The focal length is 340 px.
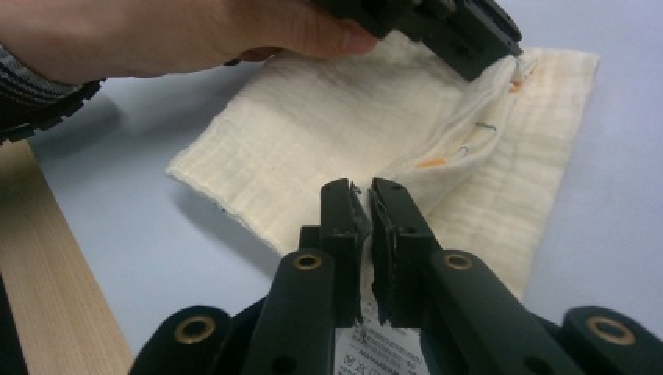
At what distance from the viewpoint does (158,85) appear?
9.21 inches

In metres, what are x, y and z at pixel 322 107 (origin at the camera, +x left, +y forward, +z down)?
(0.004, 0.168, -0.040)

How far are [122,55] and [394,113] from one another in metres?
0.135

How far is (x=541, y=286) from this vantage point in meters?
0.112

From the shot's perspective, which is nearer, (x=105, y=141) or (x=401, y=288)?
(x=401, y=288)

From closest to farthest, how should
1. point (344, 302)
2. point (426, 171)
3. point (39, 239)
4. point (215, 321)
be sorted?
point (215, 321), point (344, 302), point (426, 171), point (39, 239)

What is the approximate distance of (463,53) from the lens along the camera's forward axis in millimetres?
153

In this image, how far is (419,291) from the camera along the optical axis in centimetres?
7.5

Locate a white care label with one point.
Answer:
(372, 350)

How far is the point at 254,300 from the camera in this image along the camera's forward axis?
0.455 ft

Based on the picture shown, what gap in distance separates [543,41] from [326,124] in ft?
0.418

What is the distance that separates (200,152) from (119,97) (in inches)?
5.02

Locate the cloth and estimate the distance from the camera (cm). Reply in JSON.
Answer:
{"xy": [327, 125], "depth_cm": 16.3}

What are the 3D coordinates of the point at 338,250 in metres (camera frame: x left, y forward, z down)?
(-0.002, 0.076, 0.014)

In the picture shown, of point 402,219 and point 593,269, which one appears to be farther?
point 593,269

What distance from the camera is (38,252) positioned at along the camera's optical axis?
0.633 feet

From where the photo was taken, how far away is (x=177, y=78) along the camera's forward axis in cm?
23.3

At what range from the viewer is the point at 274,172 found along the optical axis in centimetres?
15.0

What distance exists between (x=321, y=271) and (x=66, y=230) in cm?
19.9
